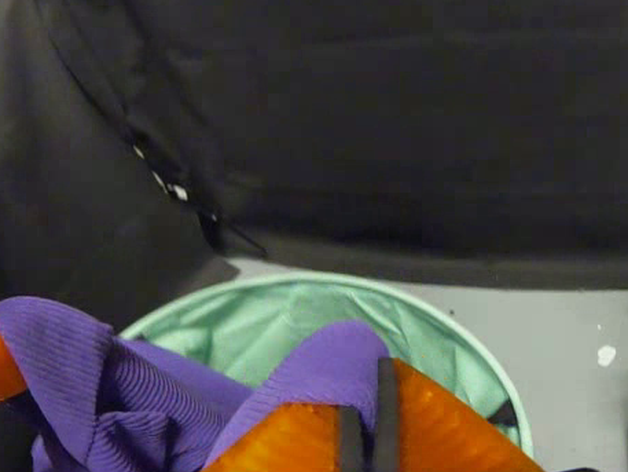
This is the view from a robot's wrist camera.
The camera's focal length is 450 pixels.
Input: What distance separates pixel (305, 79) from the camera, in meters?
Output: Around 0.728 meters.
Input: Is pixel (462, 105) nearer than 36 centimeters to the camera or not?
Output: No.
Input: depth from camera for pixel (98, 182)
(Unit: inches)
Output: 33.5 inches from the camera.
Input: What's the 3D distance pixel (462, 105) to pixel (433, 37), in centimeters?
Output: Around 14.7 centimeters.
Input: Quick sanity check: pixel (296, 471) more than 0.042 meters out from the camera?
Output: Yes.
